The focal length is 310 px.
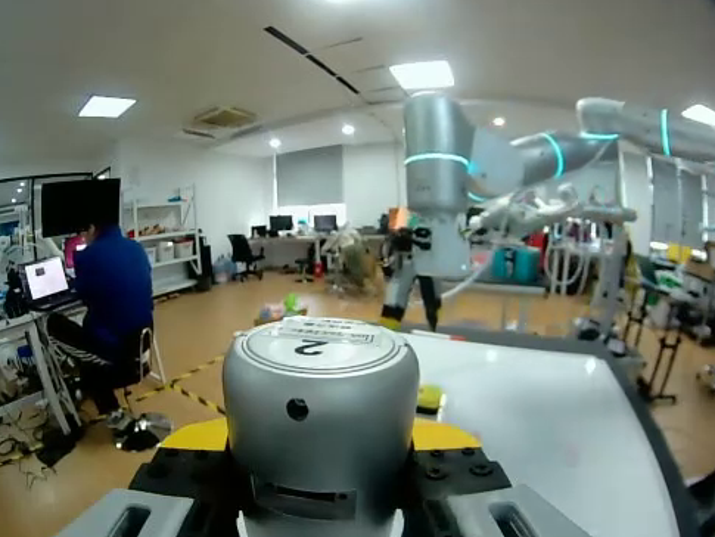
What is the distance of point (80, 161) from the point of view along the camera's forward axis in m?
3.50

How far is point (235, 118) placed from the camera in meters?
3.84

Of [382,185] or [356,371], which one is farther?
[382,185]

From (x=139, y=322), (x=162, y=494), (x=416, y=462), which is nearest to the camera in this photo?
(x=162, y=494)

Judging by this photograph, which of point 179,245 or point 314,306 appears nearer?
point 314,306

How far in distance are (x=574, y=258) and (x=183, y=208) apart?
6156 millimetres

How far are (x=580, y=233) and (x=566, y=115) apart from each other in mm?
1673

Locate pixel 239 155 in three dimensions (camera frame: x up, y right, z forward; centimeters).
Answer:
(216.6, -217.1, 532.9)

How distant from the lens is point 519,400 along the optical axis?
45.8 cm

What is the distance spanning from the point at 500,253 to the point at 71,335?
2.18m

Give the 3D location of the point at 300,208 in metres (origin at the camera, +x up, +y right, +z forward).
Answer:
(1.133, -1.067, 5.747)

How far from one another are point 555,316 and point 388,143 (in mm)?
3729

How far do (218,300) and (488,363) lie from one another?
13.242 feet

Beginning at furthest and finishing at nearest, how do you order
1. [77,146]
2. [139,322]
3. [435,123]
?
[77,146], [139,322], [435,123]

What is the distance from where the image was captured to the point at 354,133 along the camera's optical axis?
15.980 feet

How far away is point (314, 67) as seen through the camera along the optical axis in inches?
104.53

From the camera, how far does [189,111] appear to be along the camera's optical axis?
3.23 m

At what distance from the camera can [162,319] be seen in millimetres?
3163

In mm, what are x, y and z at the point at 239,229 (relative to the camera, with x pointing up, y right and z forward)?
(753, -2189, 5527)

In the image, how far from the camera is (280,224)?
5.74 metres

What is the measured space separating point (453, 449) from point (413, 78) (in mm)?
3593

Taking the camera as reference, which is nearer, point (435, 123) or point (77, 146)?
point (435, 123)

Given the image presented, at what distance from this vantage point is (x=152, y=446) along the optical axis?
113.9 centimetres
